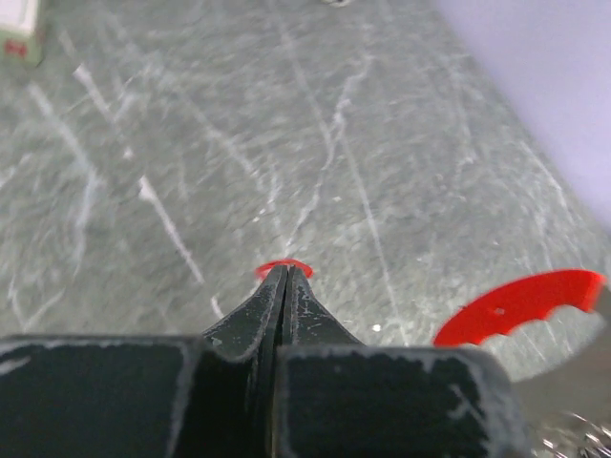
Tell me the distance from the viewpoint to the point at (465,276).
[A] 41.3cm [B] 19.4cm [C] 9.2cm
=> [A]
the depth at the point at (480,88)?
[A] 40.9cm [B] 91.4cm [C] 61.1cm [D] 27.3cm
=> [C]
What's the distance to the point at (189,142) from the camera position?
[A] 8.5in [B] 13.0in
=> [B]
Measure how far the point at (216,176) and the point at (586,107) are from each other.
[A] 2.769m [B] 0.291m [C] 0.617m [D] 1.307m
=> [C]
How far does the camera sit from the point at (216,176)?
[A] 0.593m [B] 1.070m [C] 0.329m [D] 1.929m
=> [C]
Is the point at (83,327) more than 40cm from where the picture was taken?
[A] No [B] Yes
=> [A]
